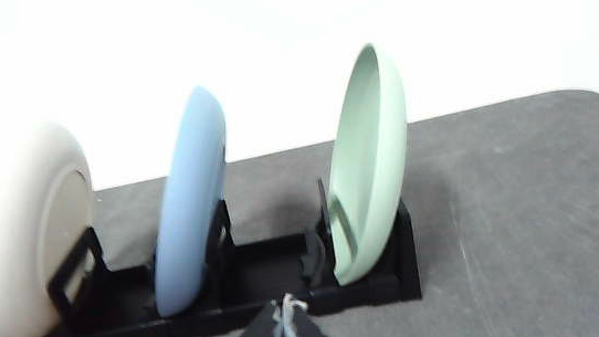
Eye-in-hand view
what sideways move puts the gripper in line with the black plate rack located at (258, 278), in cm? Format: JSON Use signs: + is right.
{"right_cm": -2.8}

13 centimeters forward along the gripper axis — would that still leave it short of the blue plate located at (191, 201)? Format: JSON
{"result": true}

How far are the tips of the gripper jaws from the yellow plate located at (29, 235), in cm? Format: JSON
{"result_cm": 30.7}

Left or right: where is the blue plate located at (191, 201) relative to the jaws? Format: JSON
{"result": "left"}

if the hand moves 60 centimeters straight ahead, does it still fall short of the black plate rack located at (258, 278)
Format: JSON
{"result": false}

